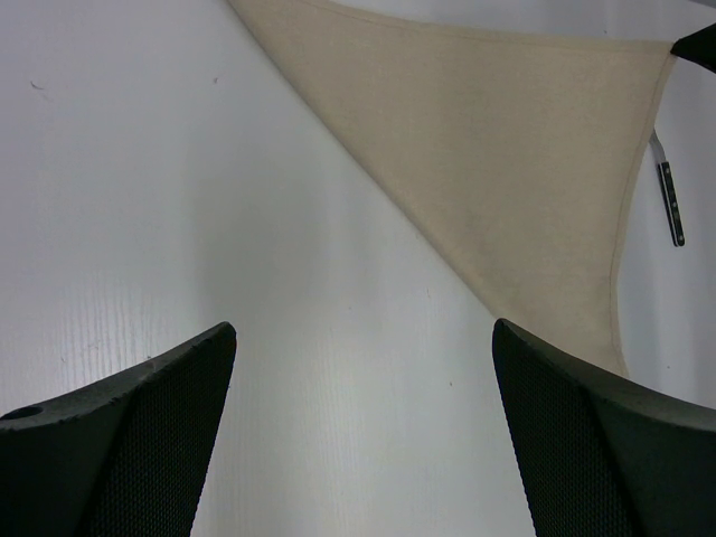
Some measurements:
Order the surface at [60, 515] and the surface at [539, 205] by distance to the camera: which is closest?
surface at [60, 515]
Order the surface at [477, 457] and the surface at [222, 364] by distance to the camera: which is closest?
surface at [222, 364]
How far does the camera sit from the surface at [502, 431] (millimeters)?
466
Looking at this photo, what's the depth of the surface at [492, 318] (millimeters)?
468
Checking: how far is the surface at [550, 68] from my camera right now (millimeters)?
520
